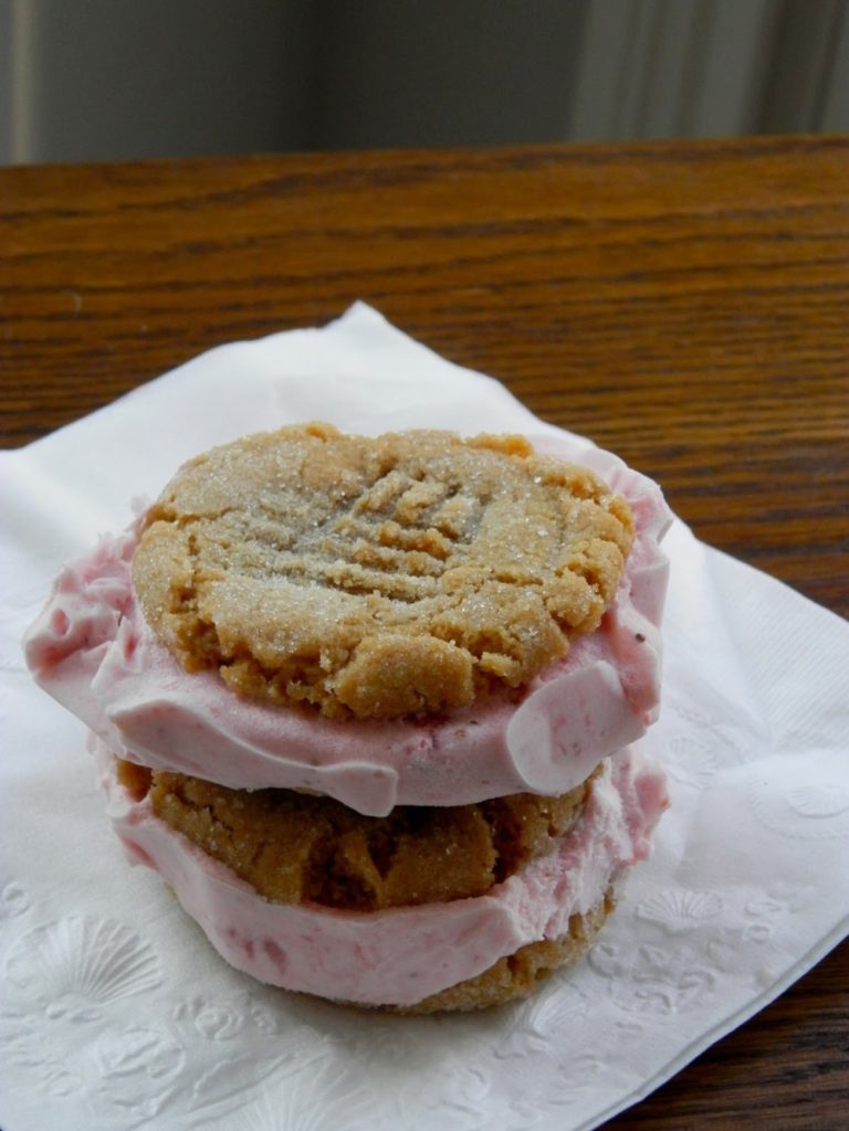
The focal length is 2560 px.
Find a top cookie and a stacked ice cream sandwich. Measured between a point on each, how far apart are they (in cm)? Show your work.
Top cookie: pixel (377, 567), depth ≈ 37.7 cm
Stacked ice cream sandwich: pixel (379, 705), depth ≈ 35.2 cm
Gap across the image ≈ 1.9 cm
Depth gap = 37.7 - 35.2 = 2.5 cm
Distance = √(gap across the image² + depth gap²) = √(1.9² + 2.5²) = 3.1 cm
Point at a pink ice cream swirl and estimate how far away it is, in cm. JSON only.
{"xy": [360, 751], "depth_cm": 35.2}
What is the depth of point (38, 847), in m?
0.40
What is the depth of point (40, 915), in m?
0.39
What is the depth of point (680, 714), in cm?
42.9
